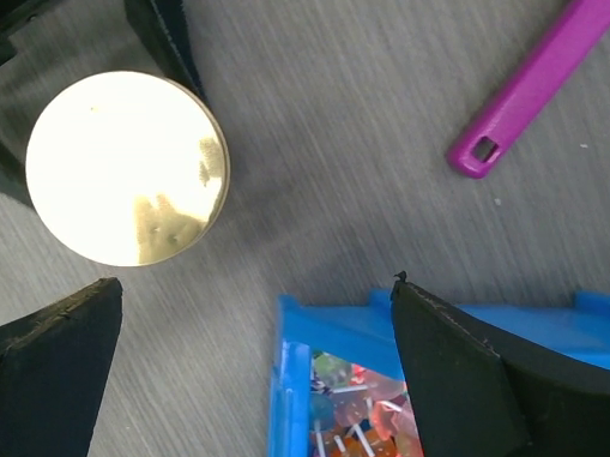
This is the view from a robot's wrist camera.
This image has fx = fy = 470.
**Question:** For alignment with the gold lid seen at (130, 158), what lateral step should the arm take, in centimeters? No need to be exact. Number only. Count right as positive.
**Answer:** -5

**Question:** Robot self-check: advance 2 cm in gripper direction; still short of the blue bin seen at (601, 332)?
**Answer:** yes

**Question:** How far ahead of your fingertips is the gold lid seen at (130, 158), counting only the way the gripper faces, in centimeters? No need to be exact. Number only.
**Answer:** 7

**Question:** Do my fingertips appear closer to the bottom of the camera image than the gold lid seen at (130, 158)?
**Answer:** yes

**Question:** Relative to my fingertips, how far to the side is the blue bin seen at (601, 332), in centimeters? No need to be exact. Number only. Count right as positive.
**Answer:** 17

